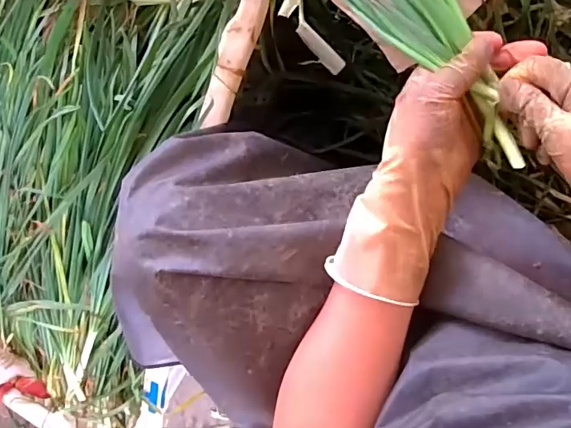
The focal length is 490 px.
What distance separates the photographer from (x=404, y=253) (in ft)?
1.08

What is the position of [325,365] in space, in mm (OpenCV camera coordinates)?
(26, 110, 349)

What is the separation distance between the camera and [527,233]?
1.375 feet

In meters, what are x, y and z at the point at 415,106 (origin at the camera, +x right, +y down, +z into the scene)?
(0.084, -0.072, 0.313)

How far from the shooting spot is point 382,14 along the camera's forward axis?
1.158 ft

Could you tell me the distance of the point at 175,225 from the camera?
13.60 inches

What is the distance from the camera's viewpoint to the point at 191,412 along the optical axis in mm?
994

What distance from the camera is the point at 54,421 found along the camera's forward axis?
1.992 ft

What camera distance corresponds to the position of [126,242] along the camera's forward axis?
352 mm

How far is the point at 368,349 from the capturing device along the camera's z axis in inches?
13.37

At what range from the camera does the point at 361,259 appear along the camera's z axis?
33.4 cm
